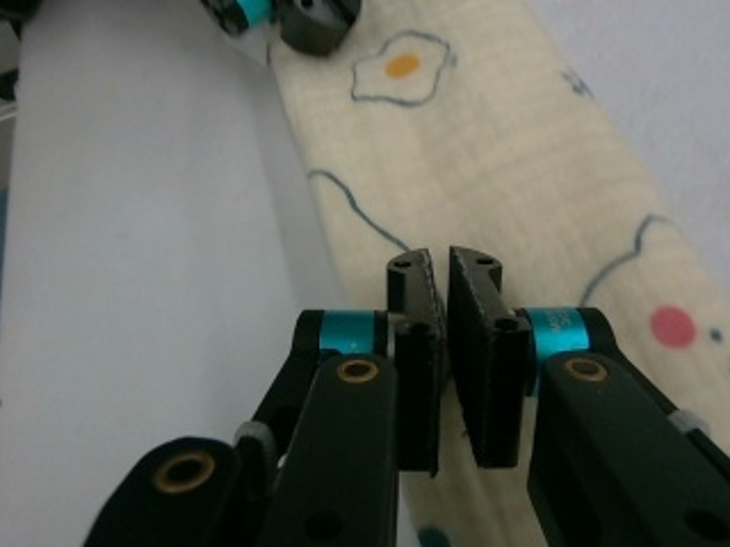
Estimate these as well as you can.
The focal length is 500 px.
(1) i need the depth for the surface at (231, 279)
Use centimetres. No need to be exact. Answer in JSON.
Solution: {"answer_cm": 15}
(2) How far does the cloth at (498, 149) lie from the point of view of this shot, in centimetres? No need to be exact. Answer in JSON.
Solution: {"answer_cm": 13}
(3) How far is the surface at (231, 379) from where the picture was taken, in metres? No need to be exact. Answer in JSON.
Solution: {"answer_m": 0.13}
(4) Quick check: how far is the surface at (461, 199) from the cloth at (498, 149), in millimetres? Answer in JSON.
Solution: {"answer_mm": 20}
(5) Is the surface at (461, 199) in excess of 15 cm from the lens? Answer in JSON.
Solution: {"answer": false}
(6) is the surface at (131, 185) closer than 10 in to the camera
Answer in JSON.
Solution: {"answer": true}
